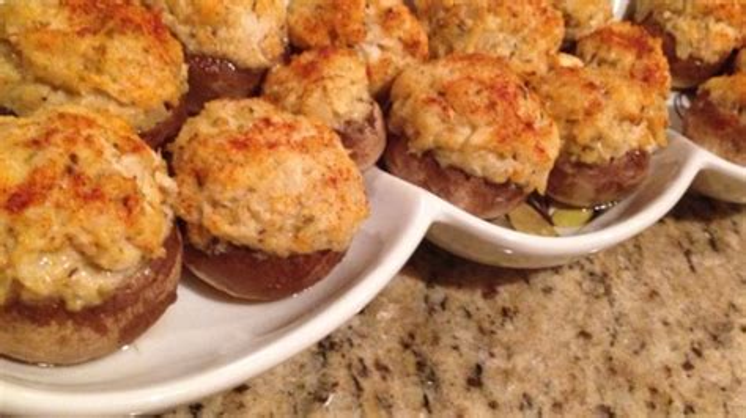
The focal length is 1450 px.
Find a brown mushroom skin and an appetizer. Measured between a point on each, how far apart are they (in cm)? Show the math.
Brown mushroom skin: pixel (258, 271), depth: about 34.8 cm
Appetizer: pixel (265, 198), depth: about 34.3 cm
Difference across the image: about 1.7 cm
Depth difference = 34.8 - 34.3 = 0.5 cm
Straight-line distance = sqrt(difference across the image^2 + depth difference^2) = sqrt(1.7^2 + 0.5^2) = 1.8 cm
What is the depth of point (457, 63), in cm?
39.9
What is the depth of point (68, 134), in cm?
32.8
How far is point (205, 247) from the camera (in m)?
0.347
